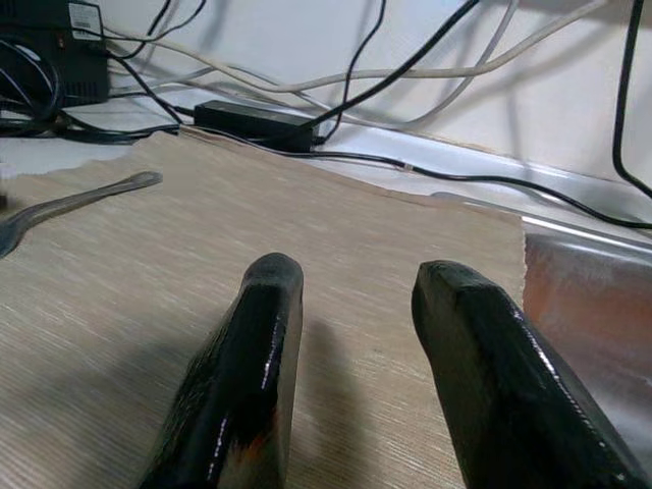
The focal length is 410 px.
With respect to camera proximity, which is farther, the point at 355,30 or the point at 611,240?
the point at 355,30

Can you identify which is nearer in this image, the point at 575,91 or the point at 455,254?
the point at 455,254

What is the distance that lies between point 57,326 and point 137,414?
60 millimetres

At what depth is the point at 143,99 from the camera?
513 millimetres

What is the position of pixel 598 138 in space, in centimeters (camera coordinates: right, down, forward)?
(28.5, -10.4, 42.1)

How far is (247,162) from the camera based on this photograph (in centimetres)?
37.9

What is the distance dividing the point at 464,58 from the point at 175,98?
0.337 meters

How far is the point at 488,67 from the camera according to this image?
350 mm

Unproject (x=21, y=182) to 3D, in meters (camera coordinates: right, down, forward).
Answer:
(-0.208, -0.038, 0.275)

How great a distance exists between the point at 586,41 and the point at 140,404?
1.549ft

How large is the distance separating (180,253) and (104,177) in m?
0.123

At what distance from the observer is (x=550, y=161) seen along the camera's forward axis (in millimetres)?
444

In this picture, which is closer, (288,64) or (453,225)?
(453,225)

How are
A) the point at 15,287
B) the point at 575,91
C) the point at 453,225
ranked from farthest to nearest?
the point at 575,91, the point at 453,225, the point at 15,287

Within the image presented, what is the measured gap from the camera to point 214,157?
375mm

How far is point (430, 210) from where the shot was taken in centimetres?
34.5

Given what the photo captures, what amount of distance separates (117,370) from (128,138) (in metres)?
0.303

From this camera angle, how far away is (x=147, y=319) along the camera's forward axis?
178 millimetres

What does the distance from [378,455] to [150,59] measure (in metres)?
0.532

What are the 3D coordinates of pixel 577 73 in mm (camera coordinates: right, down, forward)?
(251, -164, 402)

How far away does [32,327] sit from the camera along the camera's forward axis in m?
0.163

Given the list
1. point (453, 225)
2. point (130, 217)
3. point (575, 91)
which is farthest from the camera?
point (575, 91)

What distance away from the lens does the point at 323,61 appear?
1.510ft
